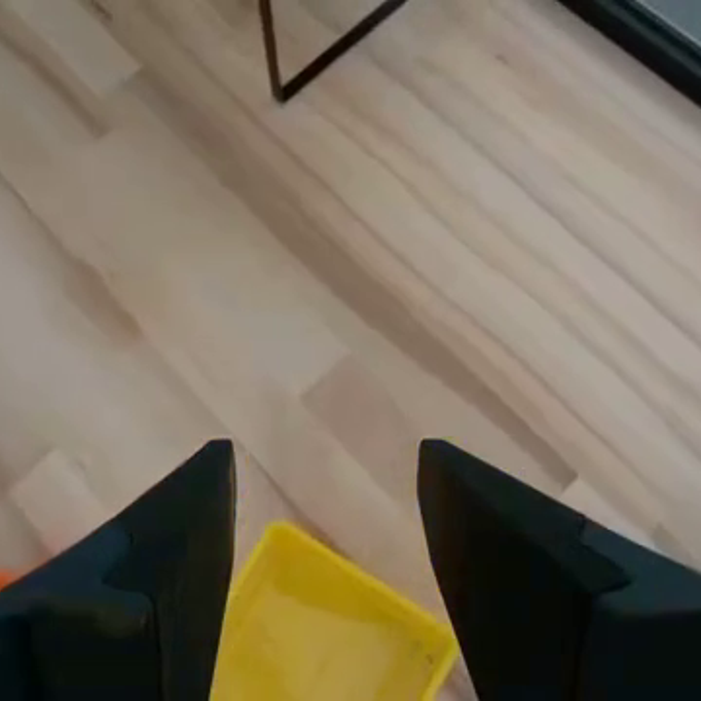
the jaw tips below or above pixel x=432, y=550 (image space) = Above.
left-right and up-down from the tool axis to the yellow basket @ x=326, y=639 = Right by 2.0 centimetres, down by 23.1 centimetres.
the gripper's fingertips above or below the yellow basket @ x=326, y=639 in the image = Above.
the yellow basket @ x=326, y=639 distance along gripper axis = 19.2 centimetres.
